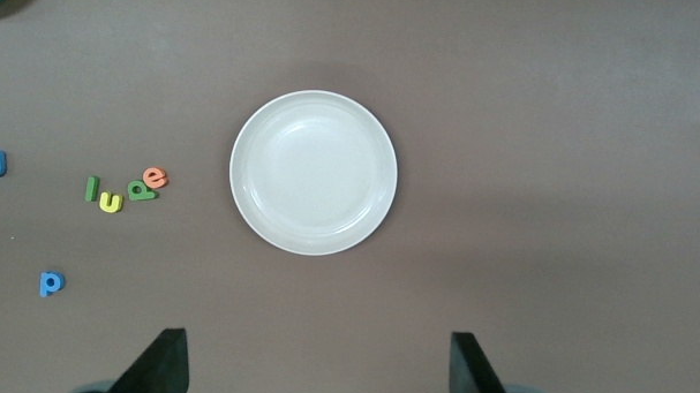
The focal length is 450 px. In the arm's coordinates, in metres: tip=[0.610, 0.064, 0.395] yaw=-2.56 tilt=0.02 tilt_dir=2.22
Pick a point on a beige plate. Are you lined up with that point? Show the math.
Beige plate: at (315, 173)
Spot straight below the gripper: (340, 184)
Error right in the image ≈ -0.030 m
Error up in the image ≈ 0.014 m
Image right, in the arm's axes = (cos(yaw), sin(yaw)) = (cos(-2.56), sin(-2.56)) = (-0.836, -0.549)
Image up, in the arm's axes = (-sin(yaw), cos(yaw)) = (0.549, -0.836)
Move = error right * image right + error up * image up = -0.030 * (-0.836, -0.549) + 0.014 * (0.549, -0.836) = (0.033, 0.005) m
New position = tip + move = (0.610, 0.064) + (0.033, 0.005) = (0.643, 0.069) m
Length of the move = sqrt(0.033^2 + 0.005^2) = 0.033 m
Lined up (within 0.02 m)? 0.033 >= 0.02, so no
